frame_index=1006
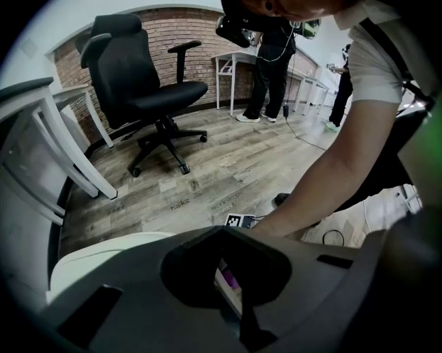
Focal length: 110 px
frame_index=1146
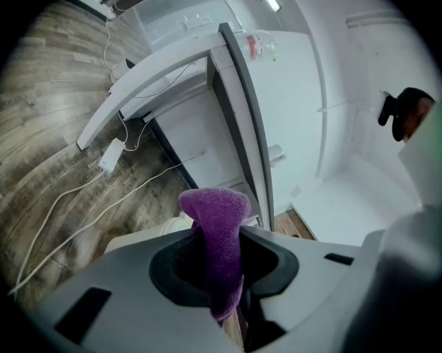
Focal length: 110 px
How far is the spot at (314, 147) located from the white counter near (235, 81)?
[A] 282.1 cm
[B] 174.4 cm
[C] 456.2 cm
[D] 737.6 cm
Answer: [B]
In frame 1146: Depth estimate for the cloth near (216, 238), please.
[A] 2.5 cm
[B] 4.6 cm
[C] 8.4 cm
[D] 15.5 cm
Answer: [C]
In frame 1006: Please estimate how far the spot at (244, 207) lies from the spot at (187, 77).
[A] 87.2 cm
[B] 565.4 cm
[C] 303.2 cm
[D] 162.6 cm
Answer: [D]
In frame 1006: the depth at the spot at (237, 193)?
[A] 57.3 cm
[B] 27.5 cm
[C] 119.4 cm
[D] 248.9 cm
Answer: [A]
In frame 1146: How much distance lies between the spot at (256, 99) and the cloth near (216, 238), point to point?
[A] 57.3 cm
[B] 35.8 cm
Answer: [B]
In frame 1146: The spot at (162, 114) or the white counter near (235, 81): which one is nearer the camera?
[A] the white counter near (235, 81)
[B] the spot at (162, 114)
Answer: [A]
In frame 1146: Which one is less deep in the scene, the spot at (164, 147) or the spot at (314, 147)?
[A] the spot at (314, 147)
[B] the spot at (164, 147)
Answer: [B]
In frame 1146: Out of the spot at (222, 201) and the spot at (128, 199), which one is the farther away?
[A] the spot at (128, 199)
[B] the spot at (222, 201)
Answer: [A]
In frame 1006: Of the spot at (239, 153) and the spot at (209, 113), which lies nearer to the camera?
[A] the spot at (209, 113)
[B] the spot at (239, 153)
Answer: [B]
